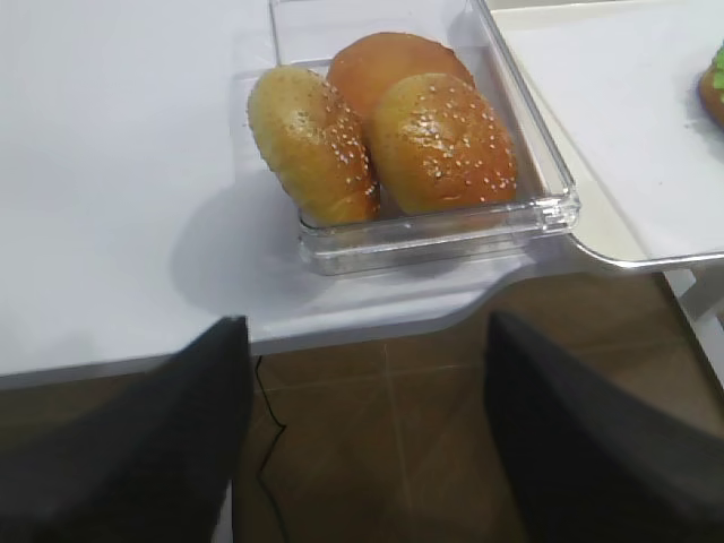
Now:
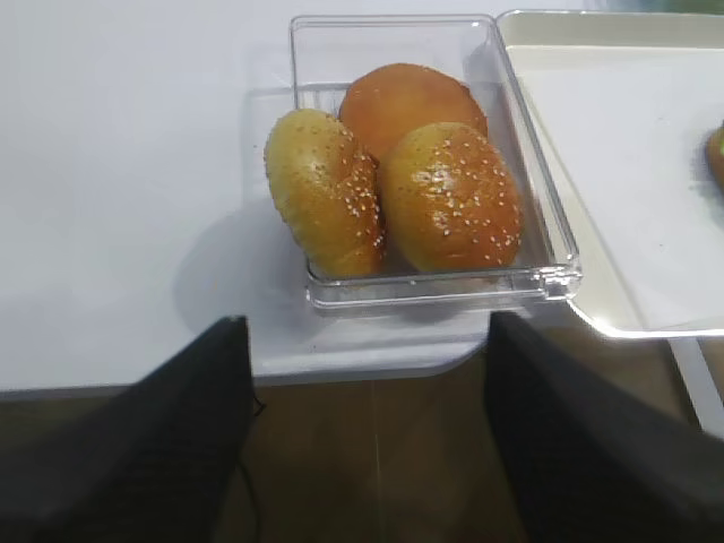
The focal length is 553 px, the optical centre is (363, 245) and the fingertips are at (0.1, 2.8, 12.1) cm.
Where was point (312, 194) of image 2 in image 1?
[297, 139]
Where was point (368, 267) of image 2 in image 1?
[361, 216]
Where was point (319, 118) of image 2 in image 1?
[300, 71]
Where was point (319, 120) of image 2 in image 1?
[299, 72]
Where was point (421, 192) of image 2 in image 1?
[409, 136]
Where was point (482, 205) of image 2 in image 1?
[473, 146]
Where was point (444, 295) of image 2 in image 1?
[441, 237]
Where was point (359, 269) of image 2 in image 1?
[352, 217]
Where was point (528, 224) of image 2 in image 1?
[523, 171]
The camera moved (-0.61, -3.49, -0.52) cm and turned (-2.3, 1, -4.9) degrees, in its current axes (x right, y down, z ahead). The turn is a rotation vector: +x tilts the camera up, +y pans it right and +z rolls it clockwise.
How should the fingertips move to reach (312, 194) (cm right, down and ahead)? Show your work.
Same point in image 1: (297, 139)
Lens distortion: small
Corrected for the turn = (297, 139) rotated by (2.3, -1, 4.9) degrees = (297, 110)
Disparity in y = 110 − 194 = -84 px
Pixels from centre = 110 − 245 = -135 px
Depth = (focal length × move down − pixels from centre × move ahead) / disparity = (553 × (-3.49) − (-135) × (-0.52)) / (-84) = (-1929.97 − 70.2) / (-84) = -2000.17 / (-84) = 23.8 cm
Right of the camera = (x − centre x) × depth / focal length = (312 − 363) × 23.8 / 553 = -2.2 cm
Down from the camera = (y − centre y) × depth / focal length = (194 − 245) × 23.8 / 553 = -2.2 cm
Offset = (right, down, depth) − fingertips = (-2.2, -2.2, 23.8) − (0.1, 2.8, 12.1) = (-2.3, -5.0, 11.7) cm
Between the fingers? no
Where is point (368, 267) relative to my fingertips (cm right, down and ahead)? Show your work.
Same point in image 1: (361, 216)
Lens distortion: small
Corrected for the turn = (361, 216) rotated by (2.3, -1, 4.9) degrees = (355, 193)
Disparity in y = 193 − 267 = -74 px
Pixels from centre = 193 − 245 = -52 px
Depth = (focal length × move down − pixels from centre × move ahead) / disparity = (553 × (-3.49) − (-52) × (-0.52)) / (-74) = (-1929.97 − 27.04) / (-74) = -1957.01 / (-74) = 26.4 cm
Right of the camera = (x − centre x) × depth / focal length = (368 − 363) × 26.4 / 553 = 0.2 cm
Down from the camera = (y − centre y) × depth / focal length = (267 − 245) × 26.4 / 553 = 1.1 cm
Offset = (right, down, depth) − fingertips = (0.2, 1.1, 26.4) − (0.1, 2.8, 12.1) = (0.1, -1.7, 14.3) cm
Between the fingers? no
